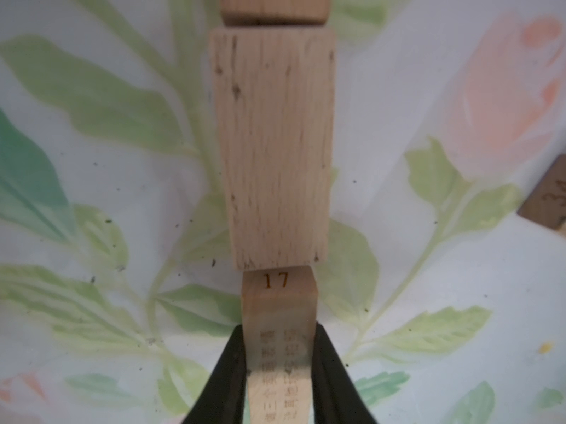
**Question:** Judging from the image, how far is the pale wood block at (280, 294) from the point at (114, 228)? No need to be exact.
**Answer:** About 6 cm, straight-line.

**Question:** Would you say the point at (553, 351) or the point at (248, 225) is farther from the camera?
**Answer:** That's the point at (553, 351).

**Question:** how far is the point at (487, 305) from the point at (534, 88) in real life
No need to be exact.
**Answer:** My estimate is 9 cm.

**Question:** At what distance from the camera does the pale wood block at (280, 294) appear? No need to be exact.
**Answer:** 7 cm, roughly.

**Question:** Which is at less depth: the point at (487, 305) or the point at (114, 228)?
**Answer:** Going with the point at (114, 228).

**Question:** How far away from the viewer does the point at (143, 109) sit? No need to be exact.
**Answer:** 7 cm, roughly.

**Question:** What's the z-distance of the point at (534, 88) from the camera? No need to be exact.
**Answer:** Maybe 8 cm.

**Question:** Distance of the point at (335, 374) from the lens? No need to be exact.
**Answer:** The camera is 7 cm from the point at (335, 374).

